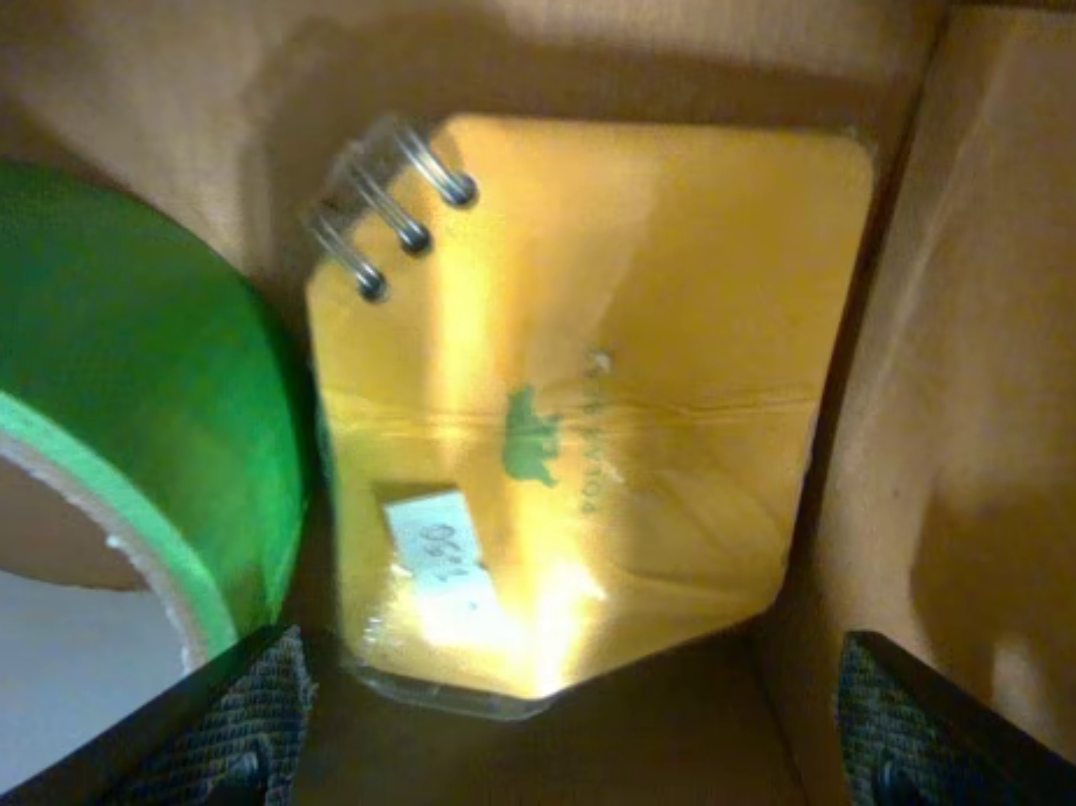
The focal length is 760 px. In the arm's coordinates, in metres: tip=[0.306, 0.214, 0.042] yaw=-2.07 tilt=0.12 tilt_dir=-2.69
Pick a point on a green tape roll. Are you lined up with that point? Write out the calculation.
Green tape roll: at (54, 327)
Where the gripper would land: (559, 552)
Offset right in the image ≈ -0.054 m
Offset up in the image ≈ 0.042 m
Image right, in the arm's axes = (cos(yaw), sin(yaw)) = (cos(-2.07), sin(-2.07)) = (-0.479, -0.878)
Image up, in the arm's axes = (-sin(yaw), cos(yaw)) = (0.878, -0.479)
Move = offset right * image right + offset up * image up = -0.054 * (-0.479, -0.878) + 0.042 * (0.878, -0.479) = (0.063, 0.027) m
New position = tip + move = (0.306, 0.214) + (0.063, 0.027) = (0.369, 0.241) m
Distance to move = sqrt(0.063^2 + 0.027^2) = 0.069 m
Lined up (within 0.02 m)? 0.069 >= 0.02, so no
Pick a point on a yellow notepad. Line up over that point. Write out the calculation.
Yellow notepad: at (571, 383)
Where the gripper would land: (559, 552)
Offset right in the image ≈ 0.003 m
Offset up in the image ≈ 0.024 m
Image right, in the arm's axes = (cos(yaw), sin(yaw)) = (cos(-2.07), sin(-2.07)) = (-0.479, -0.878)
Image up, in the arm's axes = (-sin(yaw), cos(yaw)) = (0.878, -0.479)
Move = offset right * image right + offset up * image up = 0.003 * (-0.479, -0.878) + 0.024 * (0.878, -0.479) = (0.020, -0.014) m
New position = tip + move = (0.306, 0.214) + (0.020, -0.014) = (0.326, 0.200) m
Distance to move = sqrt(0.020^2 + (-0.014)^2) = 0.024 m
Lined up already (within 0.02 m)? 0.024 >= 0.02, so no
